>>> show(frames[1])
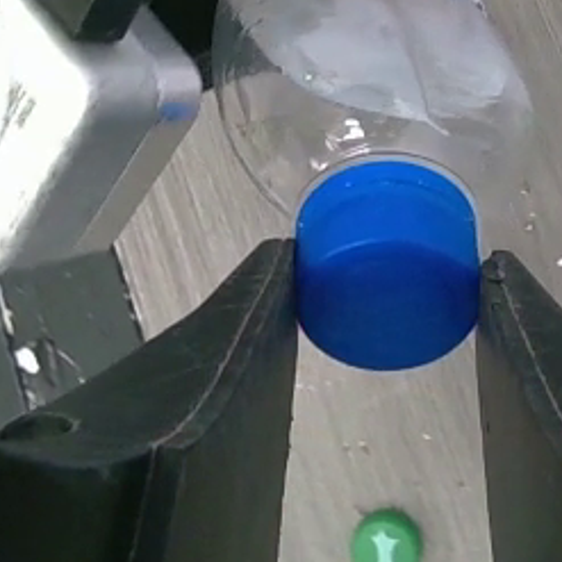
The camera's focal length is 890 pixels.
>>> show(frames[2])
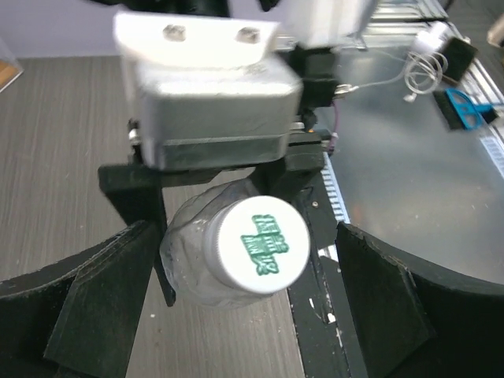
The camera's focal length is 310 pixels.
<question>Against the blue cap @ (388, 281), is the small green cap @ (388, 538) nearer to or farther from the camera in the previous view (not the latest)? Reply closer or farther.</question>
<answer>farther</answer>
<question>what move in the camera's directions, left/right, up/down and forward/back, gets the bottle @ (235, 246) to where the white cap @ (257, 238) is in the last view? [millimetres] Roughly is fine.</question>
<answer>right: 7, up: 2, forward: 2</answer>
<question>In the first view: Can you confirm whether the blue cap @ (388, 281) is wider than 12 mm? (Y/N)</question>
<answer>Y</answer>
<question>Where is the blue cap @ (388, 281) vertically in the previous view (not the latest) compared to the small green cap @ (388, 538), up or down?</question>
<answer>up</answer>
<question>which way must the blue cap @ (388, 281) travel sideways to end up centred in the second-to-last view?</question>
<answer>left</answer>
